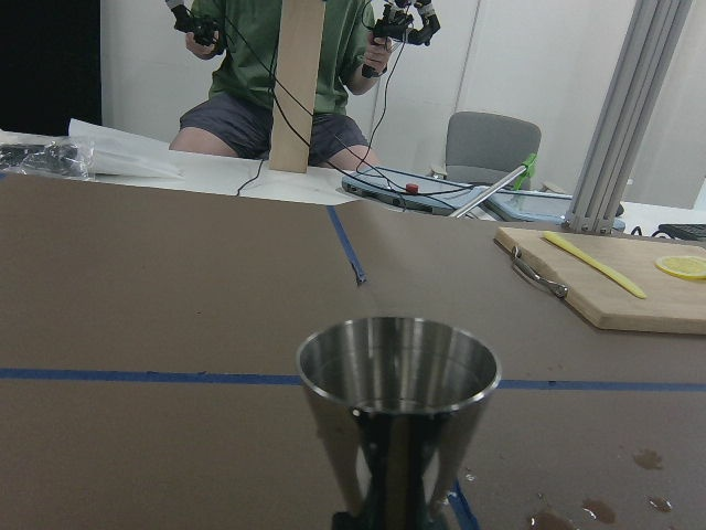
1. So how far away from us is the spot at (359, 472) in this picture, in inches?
6.1in.
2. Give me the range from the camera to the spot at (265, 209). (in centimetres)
65.3cm.
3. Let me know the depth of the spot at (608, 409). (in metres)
0.361m.
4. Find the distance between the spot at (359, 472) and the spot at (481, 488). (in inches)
5.9in.
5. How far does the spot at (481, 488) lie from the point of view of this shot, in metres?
0.275m.
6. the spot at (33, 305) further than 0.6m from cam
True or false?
False.
